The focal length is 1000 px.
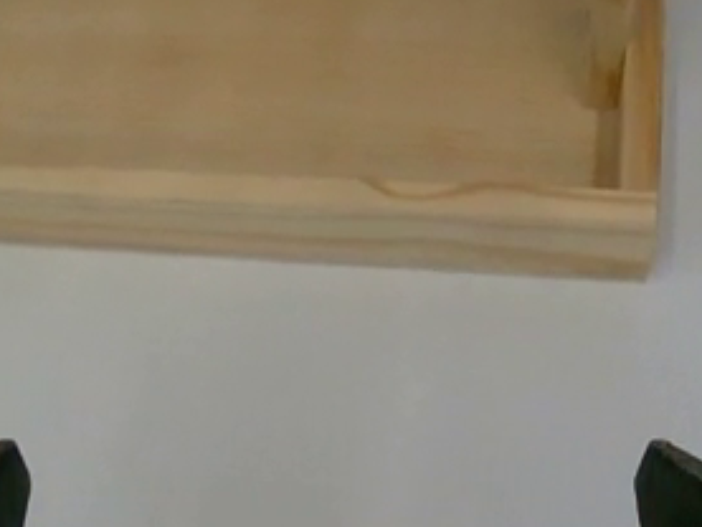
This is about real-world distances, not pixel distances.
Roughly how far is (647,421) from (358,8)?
0.276 metres

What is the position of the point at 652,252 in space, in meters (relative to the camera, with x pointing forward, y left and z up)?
(0.431, -0.131, 0.005)

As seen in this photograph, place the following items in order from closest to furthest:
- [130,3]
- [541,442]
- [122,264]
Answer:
[541,442]
[122,264]
[130,3]

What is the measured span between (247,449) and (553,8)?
0.284m

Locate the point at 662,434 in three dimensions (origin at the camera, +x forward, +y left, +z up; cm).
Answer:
(41.8, -13.2, -7.3)

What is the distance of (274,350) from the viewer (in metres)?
0.464

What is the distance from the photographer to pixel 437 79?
523 millimetres

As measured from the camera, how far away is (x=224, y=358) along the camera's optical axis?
0.465 metres

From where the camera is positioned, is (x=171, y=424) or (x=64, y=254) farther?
(x=64, y=254)

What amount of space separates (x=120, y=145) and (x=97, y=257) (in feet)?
0.217

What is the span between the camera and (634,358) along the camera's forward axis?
437mm

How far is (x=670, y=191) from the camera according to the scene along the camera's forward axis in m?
0.477

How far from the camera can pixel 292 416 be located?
1.462 ft

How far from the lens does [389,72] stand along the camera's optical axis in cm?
53.1

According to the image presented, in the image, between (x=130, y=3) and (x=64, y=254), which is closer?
(x=64, y=254)

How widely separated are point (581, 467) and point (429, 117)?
19.6 cm

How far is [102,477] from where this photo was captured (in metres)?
0.445

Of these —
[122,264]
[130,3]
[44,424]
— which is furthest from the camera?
[130,3]

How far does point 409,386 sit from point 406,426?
0.76 inches

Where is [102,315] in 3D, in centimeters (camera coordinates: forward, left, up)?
(48.7, 12.2, -2.6)

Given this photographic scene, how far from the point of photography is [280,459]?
0.437 meters

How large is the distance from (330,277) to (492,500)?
133 millimetres

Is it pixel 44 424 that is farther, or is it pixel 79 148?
pixel 79 148
